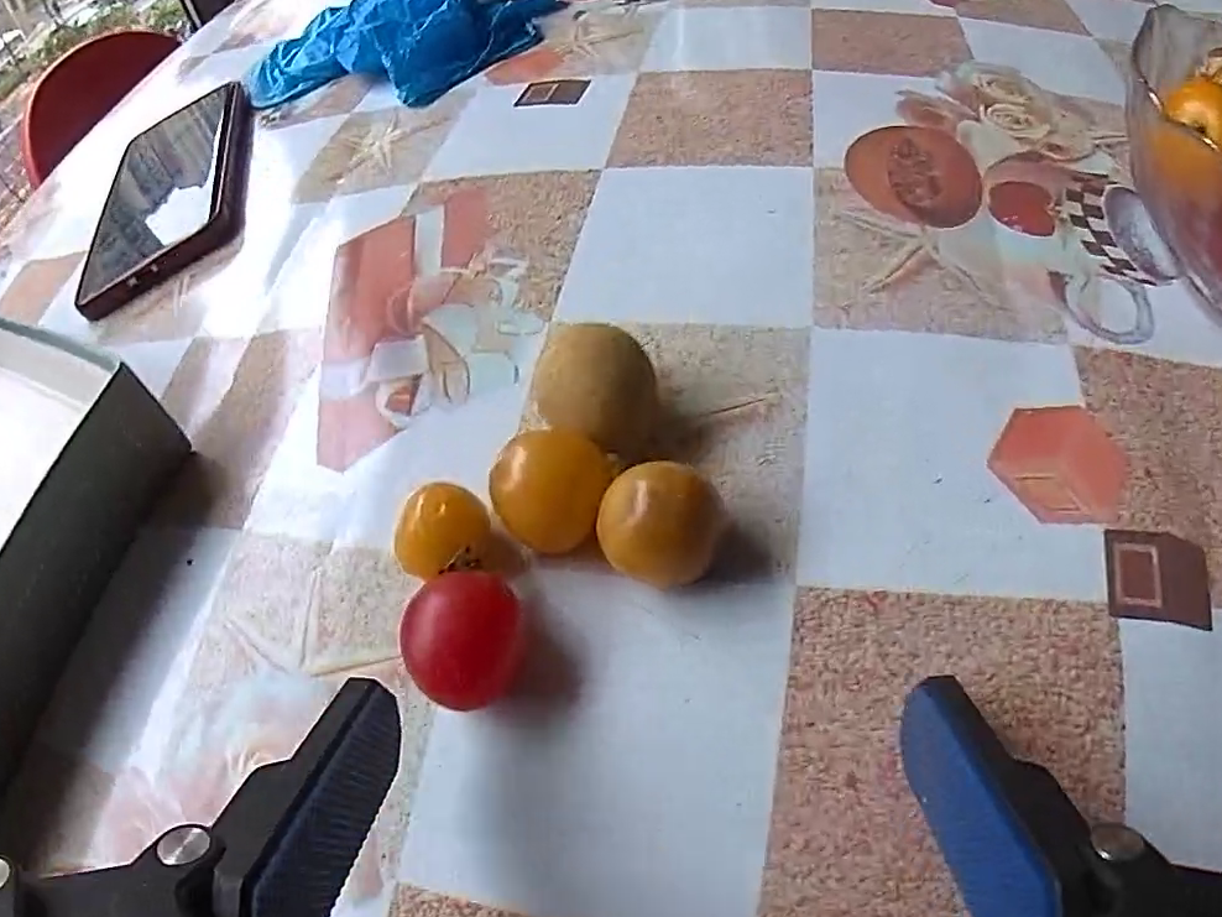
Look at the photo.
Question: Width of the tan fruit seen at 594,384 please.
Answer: About 2.5 centimetres across.

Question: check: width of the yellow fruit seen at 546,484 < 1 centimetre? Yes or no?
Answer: No.

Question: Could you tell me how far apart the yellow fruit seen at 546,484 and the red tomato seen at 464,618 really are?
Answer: It's about 2.9 centimetres.

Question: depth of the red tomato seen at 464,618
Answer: It's roughly 12.4 centimetres from the lens.

